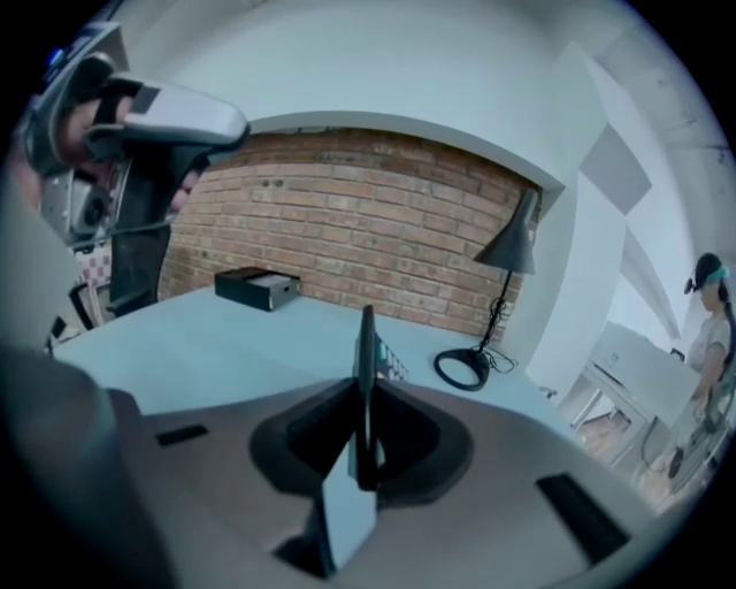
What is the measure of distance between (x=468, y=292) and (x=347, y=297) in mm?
467

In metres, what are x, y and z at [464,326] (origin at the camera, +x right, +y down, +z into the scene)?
(0.382, 0.131, 0.642)

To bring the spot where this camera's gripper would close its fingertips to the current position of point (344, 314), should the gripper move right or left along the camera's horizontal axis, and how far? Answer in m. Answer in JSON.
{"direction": "left", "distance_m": 0.083}

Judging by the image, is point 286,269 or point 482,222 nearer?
point 482,222

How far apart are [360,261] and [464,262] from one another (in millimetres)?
382

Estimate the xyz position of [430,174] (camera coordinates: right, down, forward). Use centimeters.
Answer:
(21.4, -42.0, 51.4)

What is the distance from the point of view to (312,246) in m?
0.623

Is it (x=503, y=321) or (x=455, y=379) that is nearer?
(x=455, y=379)

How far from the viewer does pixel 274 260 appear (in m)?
0.652

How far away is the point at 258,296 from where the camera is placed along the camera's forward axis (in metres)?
0.474

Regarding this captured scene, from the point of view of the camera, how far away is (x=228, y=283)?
472 mm

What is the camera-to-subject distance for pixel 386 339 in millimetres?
497

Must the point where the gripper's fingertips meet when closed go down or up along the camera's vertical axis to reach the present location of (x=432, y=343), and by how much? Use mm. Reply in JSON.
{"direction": "down", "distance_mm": 107}

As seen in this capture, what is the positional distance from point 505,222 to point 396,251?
44.0 cm

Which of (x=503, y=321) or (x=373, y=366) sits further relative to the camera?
(x=503, y=321)

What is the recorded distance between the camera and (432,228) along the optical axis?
564mm

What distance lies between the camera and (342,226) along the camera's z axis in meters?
0.594

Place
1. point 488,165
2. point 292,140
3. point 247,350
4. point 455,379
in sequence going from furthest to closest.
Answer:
1. point 292,140
2. point 488,165
3. point 455,379
4. point 247,350

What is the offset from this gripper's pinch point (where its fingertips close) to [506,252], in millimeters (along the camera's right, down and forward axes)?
(293, -140, 193)

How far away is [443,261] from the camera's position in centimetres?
59.0

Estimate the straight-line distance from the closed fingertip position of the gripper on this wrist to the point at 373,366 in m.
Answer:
0.011

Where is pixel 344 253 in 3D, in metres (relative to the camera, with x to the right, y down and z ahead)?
(-0.093, -0.148, 0.618)

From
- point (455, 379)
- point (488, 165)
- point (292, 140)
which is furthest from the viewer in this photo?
point (292, 140)

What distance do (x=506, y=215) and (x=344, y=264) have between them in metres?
0.647

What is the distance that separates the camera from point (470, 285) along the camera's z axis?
600 mm

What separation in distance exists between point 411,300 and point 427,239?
0.231 meters

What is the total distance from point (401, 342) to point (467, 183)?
59.8cm
